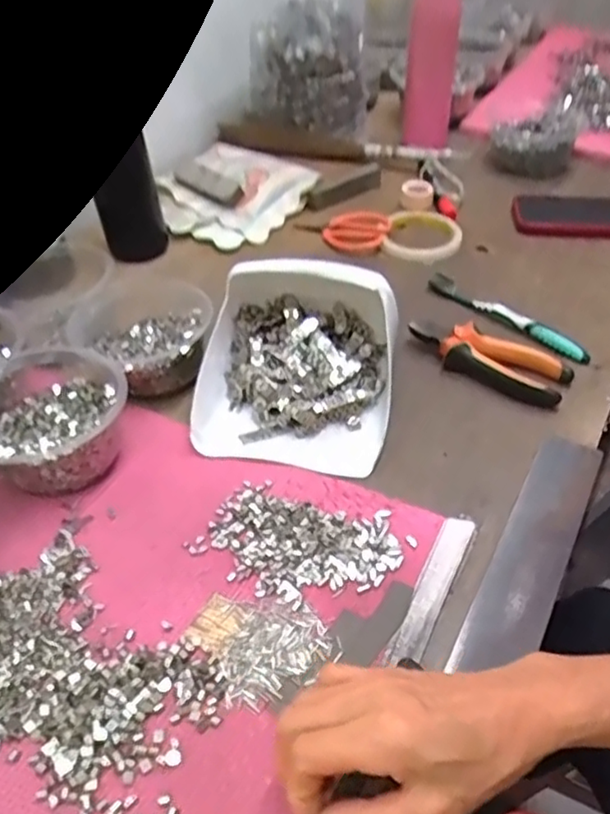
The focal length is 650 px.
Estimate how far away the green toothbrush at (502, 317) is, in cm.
63.7
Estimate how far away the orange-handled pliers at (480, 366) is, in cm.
58.5
